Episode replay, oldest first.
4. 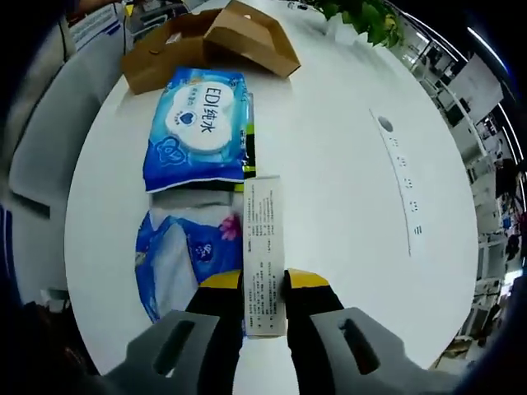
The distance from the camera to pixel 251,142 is 207 mm.
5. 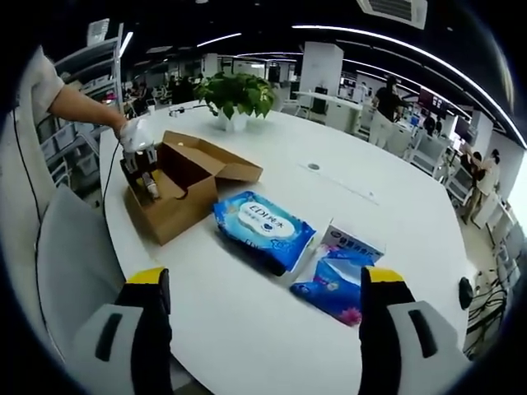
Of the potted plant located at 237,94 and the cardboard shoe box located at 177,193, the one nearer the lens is the cardboard shoe box.
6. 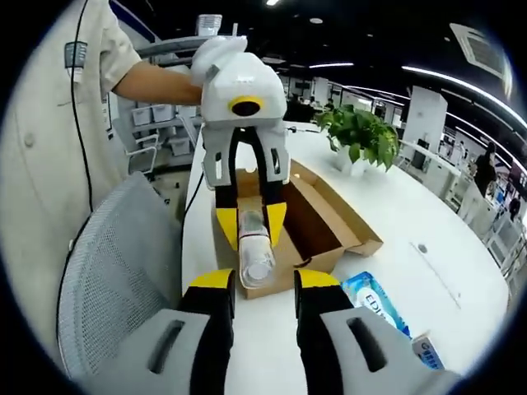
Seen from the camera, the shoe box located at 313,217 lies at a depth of 315 mm.
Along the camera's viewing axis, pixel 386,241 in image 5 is 328 mm out.
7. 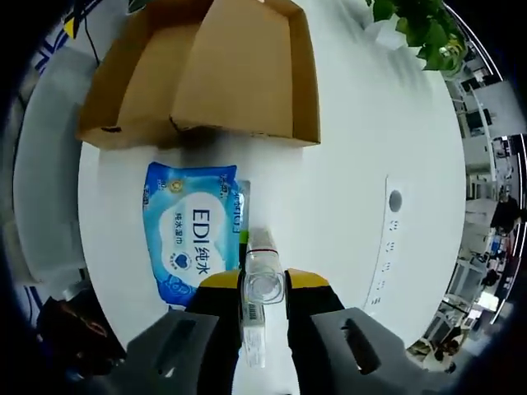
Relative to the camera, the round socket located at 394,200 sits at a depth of 254 mm.
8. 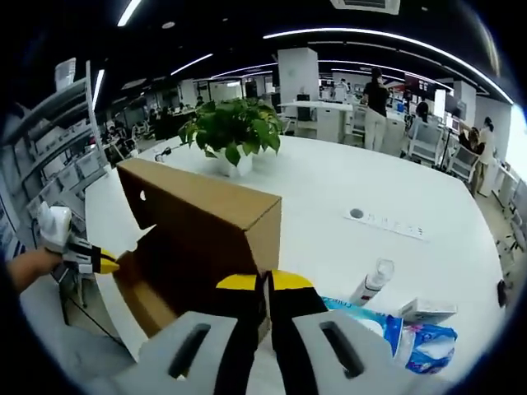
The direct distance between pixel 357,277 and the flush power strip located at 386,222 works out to 199 mm.
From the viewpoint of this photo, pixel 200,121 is 507 mm away.
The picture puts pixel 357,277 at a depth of 279 mm.
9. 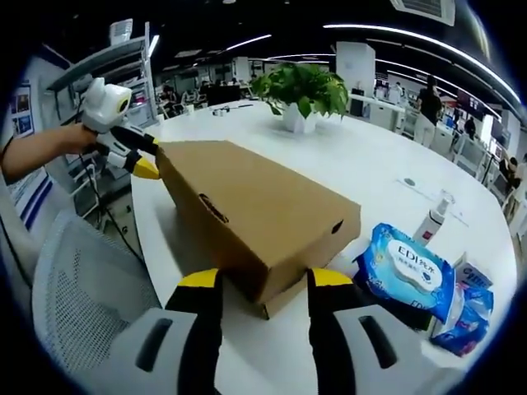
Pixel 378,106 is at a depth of 2196 mm.
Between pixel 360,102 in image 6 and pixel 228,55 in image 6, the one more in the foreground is pixel 228,55 in image 6.
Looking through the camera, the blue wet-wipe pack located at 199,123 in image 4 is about 159 mm away.
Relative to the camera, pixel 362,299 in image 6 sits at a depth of 199 mm.
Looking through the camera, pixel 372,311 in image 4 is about 162 mm away.
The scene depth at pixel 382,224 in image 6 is 416 mm.
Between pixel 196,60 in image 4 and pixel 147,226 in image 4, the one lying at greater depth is pixel 196,60 in image 4.
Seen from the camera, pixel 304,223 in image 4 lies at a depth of 189 mm.
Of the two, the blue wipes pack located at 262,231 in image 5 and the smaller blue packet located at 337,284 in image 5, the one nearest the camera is the smaller blue packet.
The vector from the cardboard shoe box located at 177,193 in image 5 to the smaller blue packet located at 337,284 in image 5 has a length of 409 mm.
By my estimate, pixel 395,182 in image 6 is 678 mm from the camera.
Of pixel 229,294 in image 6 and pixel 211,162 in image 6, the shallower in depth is pixel 229,294 in image 6.
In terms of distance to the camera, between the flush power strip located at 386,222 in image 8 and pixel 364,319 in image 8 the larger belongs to the flush power strip located at 386,222 in image 8.
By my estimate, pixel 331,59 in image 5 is 3952 mm from the camera.
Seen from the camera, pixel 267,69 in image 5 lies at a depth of 5148 mm.
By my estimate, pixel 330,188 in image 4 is 207 mm from the camera.
